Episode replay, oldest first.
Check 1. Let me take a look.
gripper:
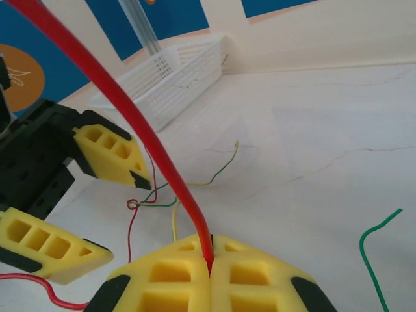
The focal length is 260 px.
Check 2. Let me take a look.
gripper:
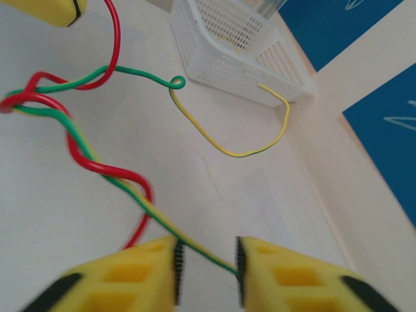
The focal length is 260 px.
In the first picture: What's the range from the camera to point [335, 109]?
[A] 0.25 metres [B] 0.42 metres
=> B
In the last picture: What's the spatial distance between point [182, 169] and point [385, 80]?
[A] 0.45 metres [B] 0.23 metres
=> A
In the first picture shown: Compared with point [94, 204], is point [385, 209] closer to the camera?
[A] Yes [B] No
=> A
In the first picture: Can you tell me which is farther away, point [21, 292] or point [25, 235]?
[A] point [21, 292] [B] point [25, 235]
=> A
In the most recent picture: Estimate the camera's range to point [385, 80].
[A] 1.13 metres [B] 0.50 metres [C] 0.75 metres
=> B
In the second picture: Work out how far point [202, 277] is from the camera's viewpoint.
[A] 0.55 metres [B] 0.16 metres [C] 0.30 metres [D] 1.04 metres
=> C
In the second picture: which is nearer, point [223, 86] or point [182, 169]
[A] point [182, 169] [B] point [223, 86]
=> A
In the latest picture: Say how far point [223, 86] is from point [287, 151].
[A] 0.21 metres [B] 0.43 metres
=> A
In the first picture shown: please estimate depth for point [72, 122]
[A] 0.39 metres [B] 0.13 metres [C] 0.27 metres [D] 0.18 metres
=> D
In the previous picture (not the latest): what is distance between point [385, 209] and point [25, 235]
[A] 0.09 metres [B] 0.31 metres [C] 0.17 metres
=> B
